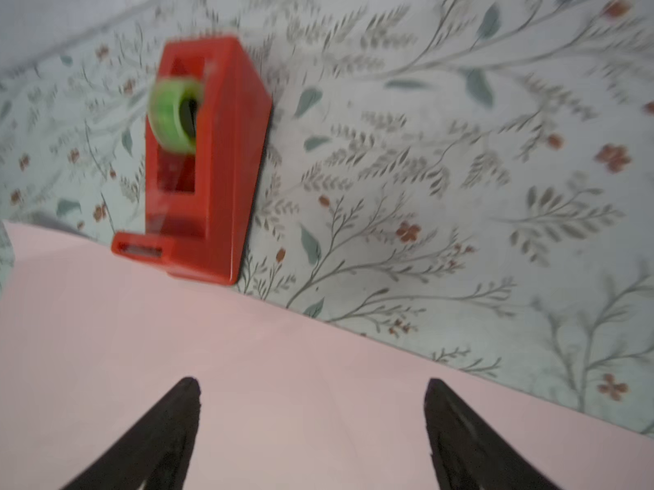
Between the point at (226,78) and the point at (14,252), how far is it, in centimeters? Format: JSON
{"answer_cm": 29.4}

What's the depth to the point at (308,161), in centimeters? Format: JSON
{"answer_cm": 22.0}

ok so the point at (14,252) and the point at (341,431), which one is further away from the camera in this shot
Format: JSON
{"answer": "point at (14,252)"}

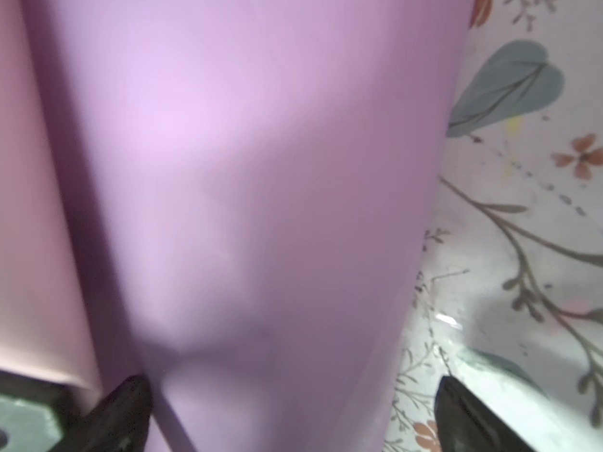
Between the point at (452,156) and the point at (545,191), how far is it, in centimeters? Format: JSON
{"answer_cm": 2.6}

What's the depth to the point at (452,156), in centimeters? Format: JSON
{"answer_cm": 10.4}

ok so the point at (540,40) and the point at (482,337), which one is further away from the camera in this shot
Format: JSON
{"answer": "point at (482,337)"}

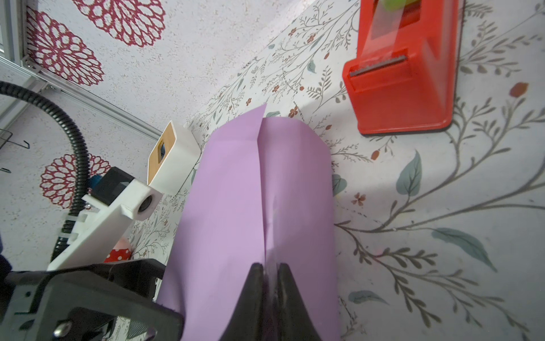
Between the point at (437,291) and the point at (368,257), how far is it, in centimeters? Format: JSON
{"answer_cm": 3.8}

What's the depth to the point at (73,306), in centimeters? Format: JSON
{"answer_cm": 11.4}

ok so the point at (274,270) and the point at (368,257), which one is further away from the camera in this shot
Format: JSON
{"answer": "point at (368,257)"}

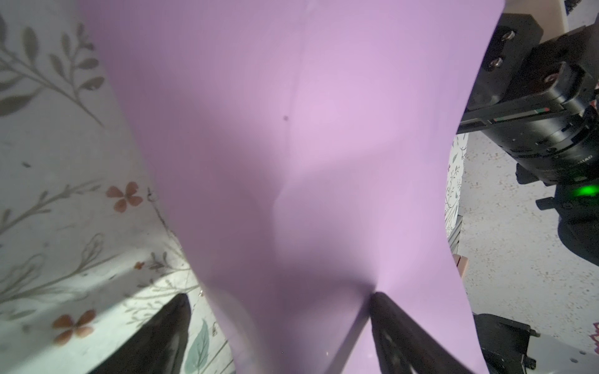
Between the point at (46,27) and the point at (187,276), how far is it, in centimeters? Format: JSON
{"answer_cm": 10.6}

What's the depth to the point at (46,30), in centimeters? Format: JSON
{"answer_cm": 6.6}

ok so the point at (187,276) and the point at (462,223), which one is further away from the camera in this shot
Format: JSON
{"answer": "point at (462,223)"}

